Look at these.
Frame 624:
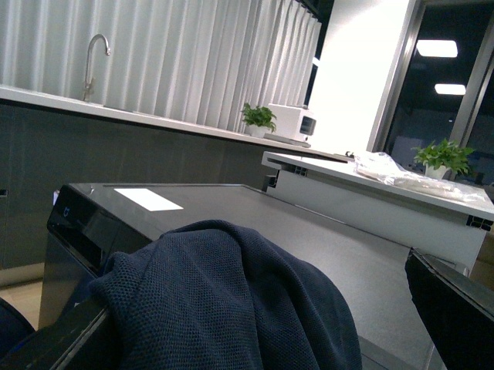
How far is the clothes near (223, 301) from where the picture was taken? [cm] ~9.2 cm
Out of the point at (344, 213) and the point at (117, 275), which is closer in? the point at (117, 275)
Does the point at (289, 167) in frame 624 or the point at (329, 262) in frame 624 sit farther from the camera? the point at (289, 167) in frame 624
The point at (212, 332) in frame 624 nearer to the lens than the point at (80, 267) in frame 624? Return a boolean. true
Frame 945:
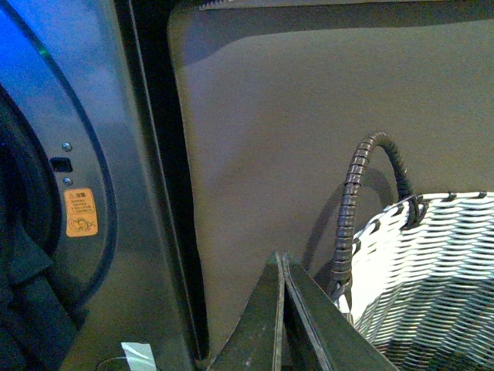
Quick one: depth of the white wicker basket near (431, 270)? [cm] ~36.6 cm
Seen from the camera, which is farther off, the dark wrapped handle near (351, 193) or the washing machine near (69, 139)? the washing machine
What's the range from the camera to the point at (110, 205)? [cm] ~33.4 cm
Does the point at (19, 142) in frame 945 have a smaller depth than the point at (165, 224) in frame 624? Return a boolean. true
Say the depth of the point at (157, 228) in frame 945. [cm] ~34.6 cm
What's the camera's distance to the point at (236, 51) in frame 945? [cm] ~26.1 cm
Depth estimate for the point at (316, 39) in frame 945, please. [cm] ~25.3 cm
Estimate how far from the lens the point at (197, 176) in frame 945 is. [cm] ~33.3 cm
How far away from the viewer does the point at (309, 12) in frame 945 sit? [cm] ~24.4 cm
